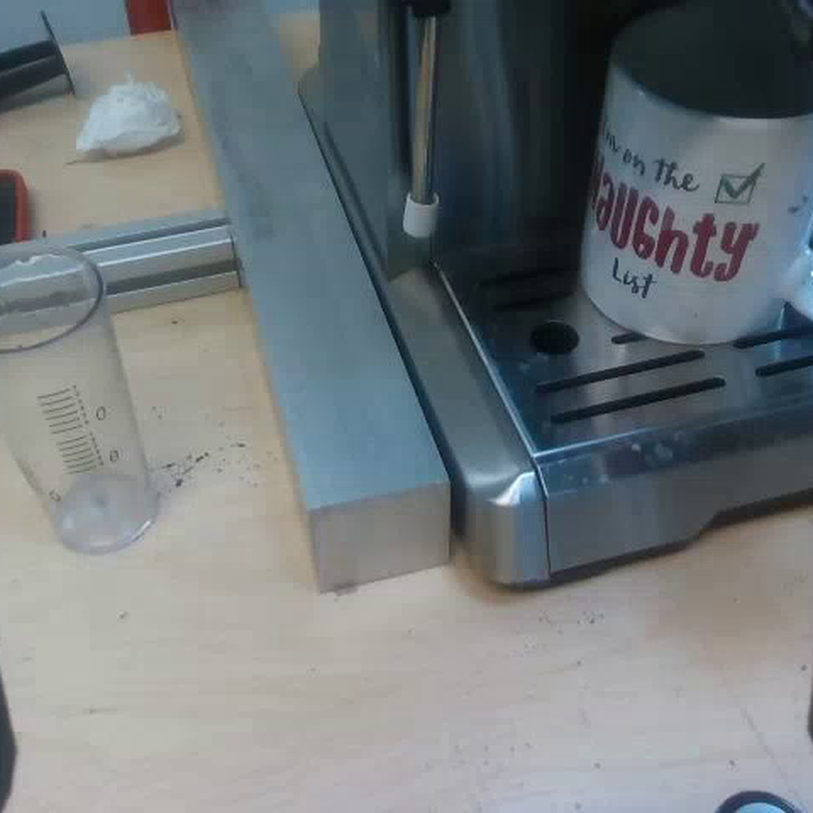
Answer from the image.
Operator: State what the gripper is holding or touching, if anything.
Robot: The gripper doesn't appear to be holding or touching anything.
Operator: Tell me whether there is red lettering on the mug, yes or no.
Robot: Yes, the mug has a word in red lettering.
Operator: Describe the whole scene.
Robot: A stainless steel espresso machine stands on a light wooden surface, with a printed white mug on its drip tray. Beside it lies a thick metal bar, and to the left are a clear plastic measuring cup, a metal rail and a crumpled white tissue. Dark crumbs or specks are scattered over the wood.
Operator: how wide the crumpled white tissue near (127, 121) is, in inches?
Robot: 2.1 inches
